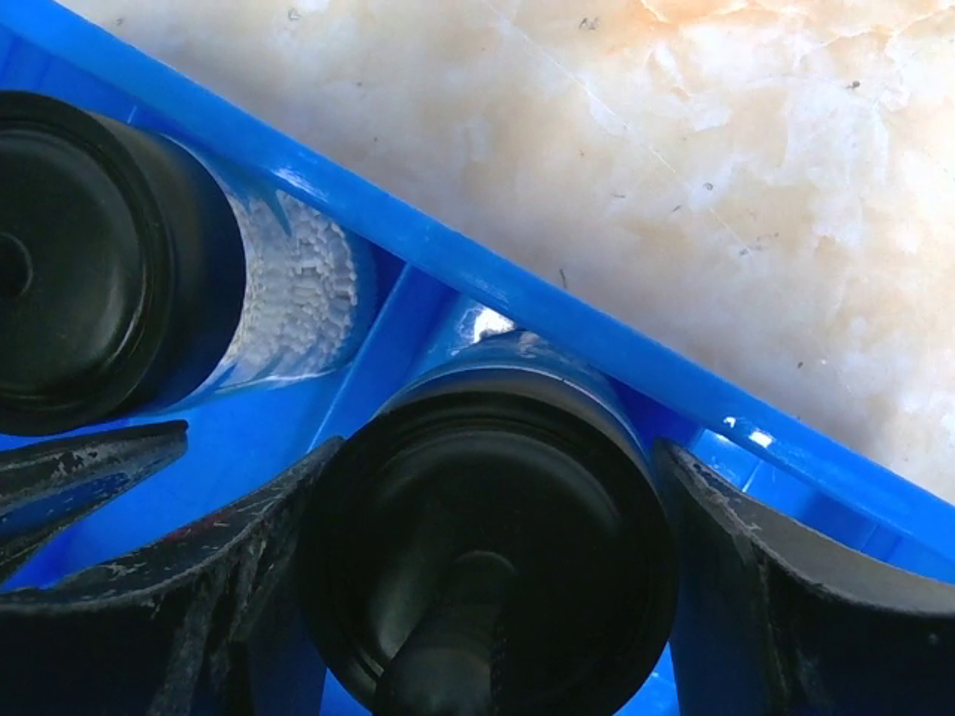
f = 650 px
Operator check: the black cap located at [54, 358] left or right of TCP?
Compared with the jaws, the black cap located at [54, 358] is off to the left.
